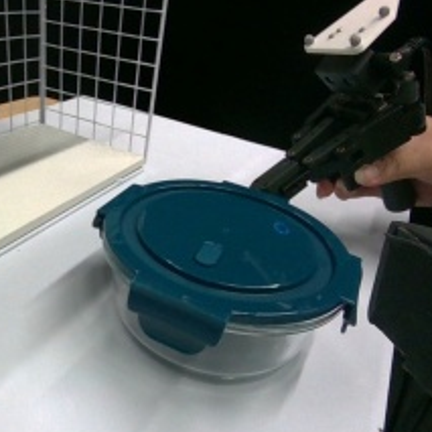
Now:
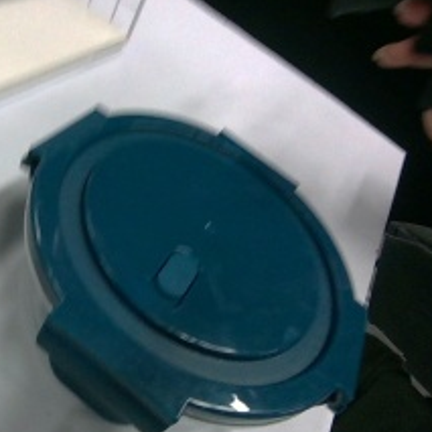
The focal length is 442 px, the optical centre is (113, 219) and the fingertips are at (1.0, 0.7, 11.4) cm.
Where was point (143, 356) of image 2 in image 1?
[194, 293]
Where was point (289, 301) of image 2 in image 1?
[295, 258]
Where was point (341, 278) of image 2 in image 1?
[334, 243]
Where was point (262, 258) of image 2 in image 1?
[270, 239]
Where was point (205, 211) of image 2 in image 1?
[222, 222]
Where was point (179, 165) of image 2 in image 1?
[197, 202]
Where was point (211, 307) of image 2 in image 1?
[238, 267]
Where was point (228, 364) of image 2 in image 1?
[257, 294]
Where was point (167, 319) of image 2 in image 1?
[206, 276]
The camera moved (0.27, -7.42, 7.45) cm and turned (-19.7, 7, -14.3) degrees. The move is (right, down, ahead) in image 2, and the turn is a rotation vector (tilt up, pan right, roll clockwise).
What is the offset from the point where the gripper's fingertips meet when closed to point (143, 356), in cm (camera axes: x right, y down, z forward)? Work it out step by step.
In image 1: (194, 293)
Lens distortion: small
Corrected for the turn = (194, 293) rotated by (19.7, -7, 14.3) degrees = (138, 152)
Disparity in y = 152 − 356 = -204 px
Pixels from centre = 152 − 219 = -67 px
Depth = (focal length × move down − pixels from centre × move ahead) ÷ disparity = (442 × (-7.42) − (-67) × 7.45) ÷ (-204) = (-3279.64 − (-499.15)) ÷ (-204) = -2780.49 ÷ (-204) = 13.6 cm
Right of the camera = (x − centre x) × depth ÷ focal length = (143 − 113) × 13.6 ÷ 442 = 0.9 cm
Down from the camera = (y − centre y) × depth ÷ focal length = (356 − 219) × 13.6 ÷ 442 = 4.2 cm
From the fingertips = (right, down, depth) − fingertips = (0.9, 4.2, 13.6) − (1.0, 0.7, 11.4) = (-0.1, 3.5, 2.2) cm
Between the fingers? no
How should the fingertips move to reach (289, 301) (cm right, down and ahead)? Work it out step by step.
In image 1: (295, 258)
Lens distortion: small
Corrected for the turn = (295, 258) rotated by (19.7, -7, 14.3) degrees = (241, 143)
Disparity in y = 143 − 301 = -158 px
Pixels from centre = 143 − 219 = -76 px
Depth = (focal length × move down − pixels from centre × move ahead) ÷ disparity = (442 × (-7.42) − (-76) × 7.45) ÷ (-158) = (-3279.64 − (-566.2)) ÷ (-158) = -2713.44 ÷ (-158) = 17.2 cm
Right of the camera = (x − centre x) × depth ÷ focal length = (289 − 113) × 17.2 ÷ 442 = 6.8 cm
Down from the camera = (y − centre y) × depth ÷ focal length = (301 − 219) × 17.2 ÷ 442 = 3.2 cm
From the fingertips = (right, down, depth) − fingertips = (6.8, 3.2, 17.2) − (1.0, 0.7, 11.4) = (5.8, 2.5, 5.8) cm
Between the fingers? no
